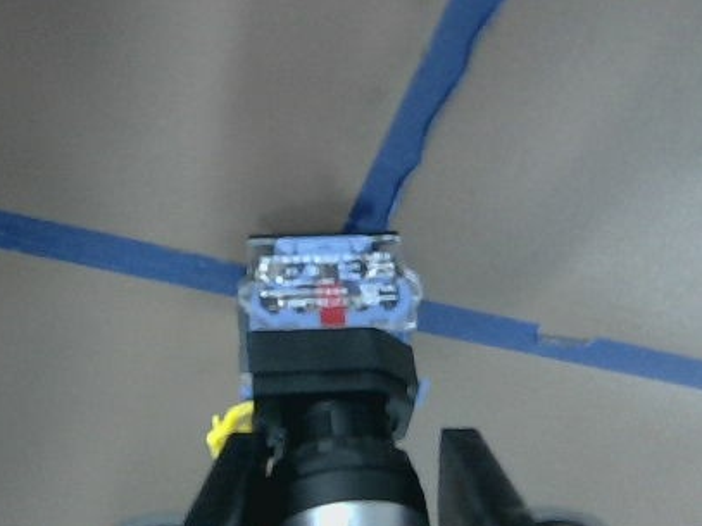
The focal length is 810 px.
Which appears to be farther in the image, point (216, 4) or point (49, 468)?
point (49, 468)

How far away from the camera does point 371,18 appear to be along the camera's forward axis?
0.487 feet

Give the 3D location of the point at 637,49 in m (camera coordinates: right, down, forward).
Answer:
(0.055, -0.041, 0.160)

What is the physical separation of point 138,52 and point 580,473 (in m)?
0.18

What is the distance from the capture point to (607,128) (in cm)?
17.1

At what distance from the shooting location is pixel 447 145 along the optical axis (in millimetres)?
168

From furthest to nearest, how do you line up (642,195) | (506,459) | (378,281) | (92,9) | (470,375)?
1. (506,459)
2. (470,375)
3. (642,195)
4. (378,281)
5. (92,9)

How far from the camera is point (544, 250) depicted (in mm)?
190

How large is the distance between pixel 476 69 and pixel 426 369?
8.5 centimetres

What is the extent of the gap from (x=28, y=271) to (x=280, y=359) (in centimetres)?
6.5

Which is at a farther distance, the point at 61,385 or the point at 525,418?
the point at 525,418

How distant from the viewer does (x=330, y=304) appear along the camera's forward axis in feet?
0.53

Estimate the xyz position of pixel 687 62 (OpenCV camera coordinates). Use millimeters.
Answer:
(66, -39, 163)

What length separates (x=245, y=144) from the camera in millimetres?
162

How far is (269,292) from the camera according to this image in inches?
6.28

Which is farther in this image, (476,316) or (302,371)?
(476,316)

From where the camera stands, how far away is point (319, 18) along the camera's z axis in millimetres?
147

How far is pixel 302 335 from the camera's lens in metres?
0.15

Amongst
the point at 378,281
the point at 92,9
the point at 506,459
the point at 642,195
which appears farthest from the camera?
the point at 506,459

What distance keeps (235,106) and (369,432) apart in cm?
6.7

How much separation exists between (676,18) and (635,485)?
6.19 inches

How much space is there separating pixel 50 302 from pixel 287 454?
2.86 inches

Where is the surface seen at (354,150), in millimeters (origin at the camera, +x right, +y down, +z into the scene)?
(1, -23, 166)
